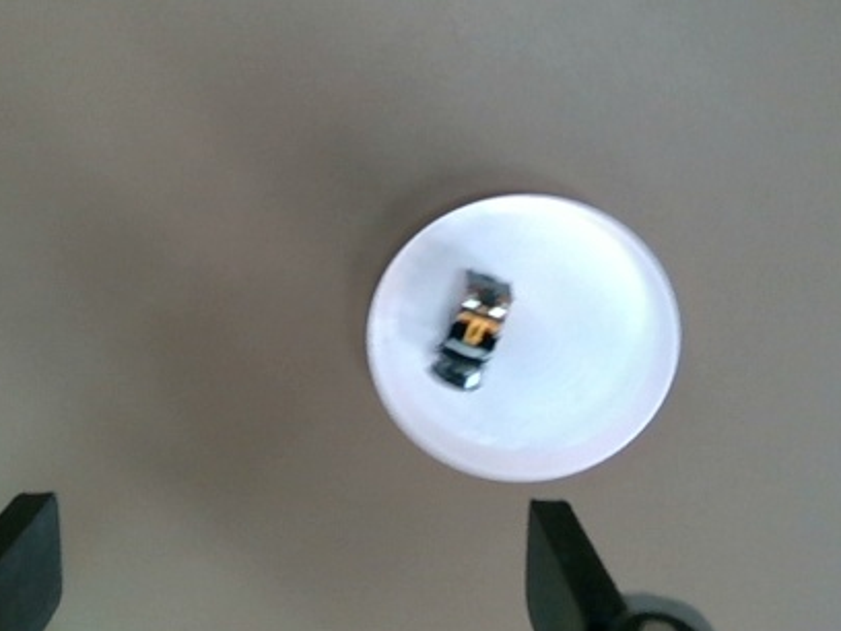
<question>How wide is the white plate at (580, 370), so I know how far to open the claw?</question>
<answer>18.9 cm</answer>
